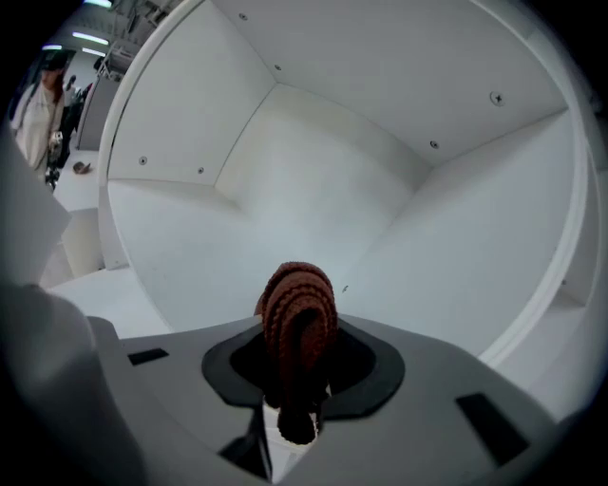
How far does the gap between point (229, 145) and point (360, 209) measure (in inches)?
12.62

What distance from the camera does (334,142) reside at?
0.238 metres

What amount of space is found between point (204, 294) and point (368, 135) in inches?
13.80

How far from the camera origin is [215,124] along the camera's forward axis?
20.8 cm

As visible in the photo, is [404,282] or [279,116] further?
[279,116]

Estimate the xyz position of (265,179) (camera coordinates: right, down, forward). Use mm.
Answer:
(-84, -131, 285)

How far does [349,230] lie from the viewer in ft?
0.872

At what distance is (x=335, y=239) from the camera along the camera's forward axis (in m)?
0.275

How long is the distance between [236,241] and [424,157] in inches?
14.34

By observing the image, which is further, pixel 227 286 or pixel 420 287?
pixel 227 286

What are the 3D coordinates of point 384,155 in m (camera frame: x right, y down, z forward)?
(0.146, -0.159, 0.221)

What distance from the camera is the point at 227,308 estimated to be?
134 millimetres

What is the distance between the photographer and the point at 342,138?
0.233m

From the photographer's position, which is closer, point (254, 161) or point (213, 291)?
point (213, 291)

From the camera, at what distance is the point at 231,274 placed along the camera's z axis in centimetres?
17.2

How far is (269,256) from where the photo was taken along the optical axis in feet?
0.846

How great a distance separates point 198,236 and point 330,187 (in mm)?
236

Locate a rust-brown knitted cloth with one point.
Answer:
(298, 303)
